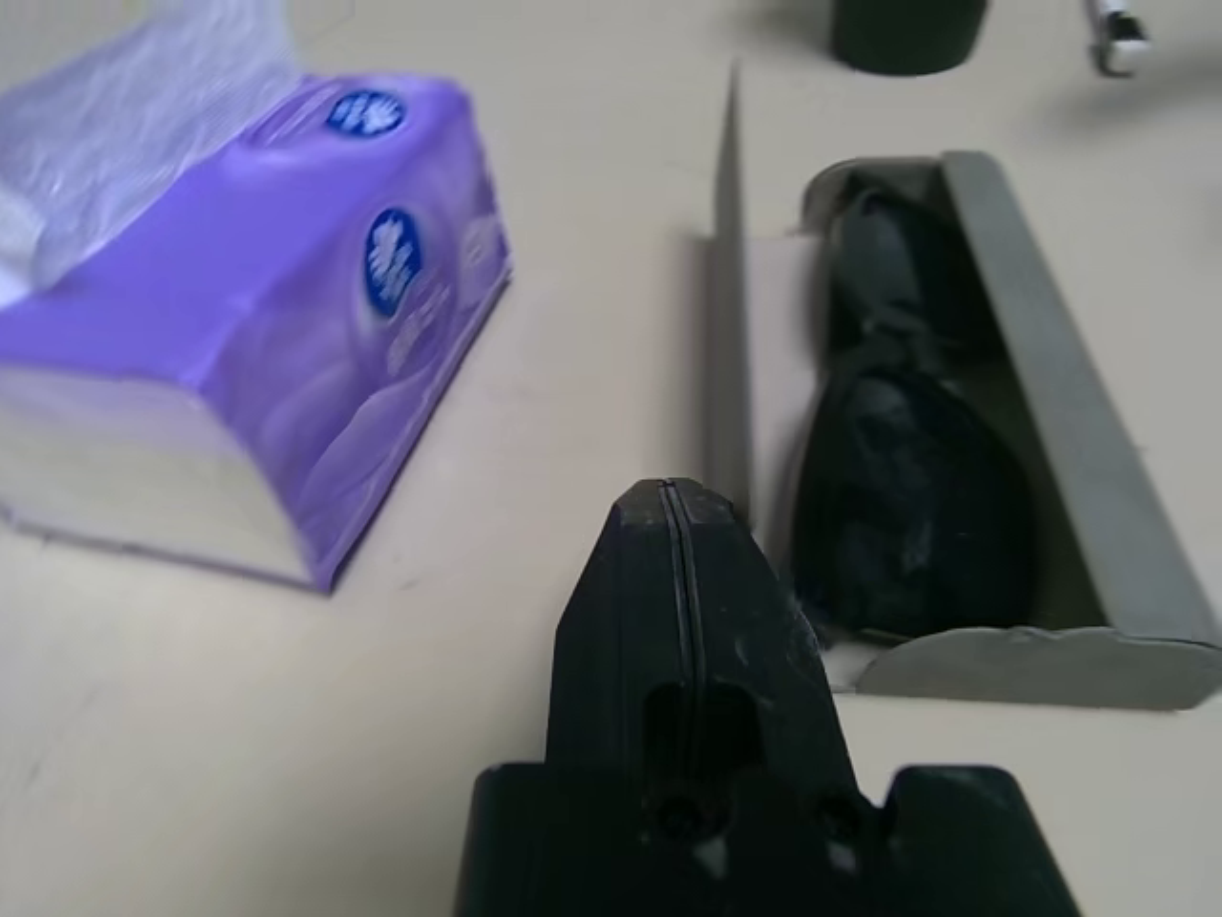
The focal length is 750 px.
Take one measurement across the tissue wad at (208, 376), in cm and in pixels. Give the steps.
Physical size ≈ 13.3 cm
Edge pixels: (113, 546), (379, 76)
Apparent size = √((379 - 113)² + (546 - 76)²) = 540 px
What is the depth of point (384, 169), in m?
0.167
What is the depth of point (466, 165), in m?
0.196
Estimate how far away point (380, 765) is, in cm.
14.1
